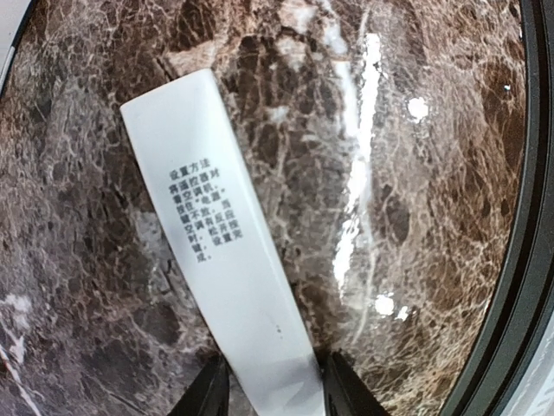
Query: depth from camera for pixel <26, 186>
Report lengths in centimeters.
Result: Close to 8.1 centimeters.
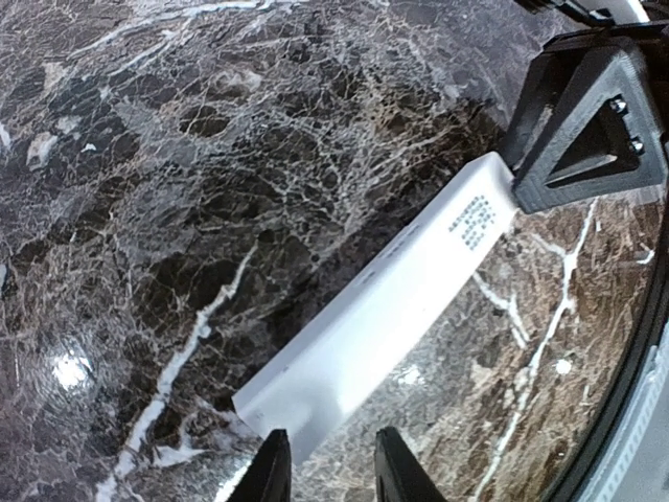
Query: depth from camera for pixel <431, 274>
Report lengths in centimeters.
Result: Close to 12.6 centimeters.
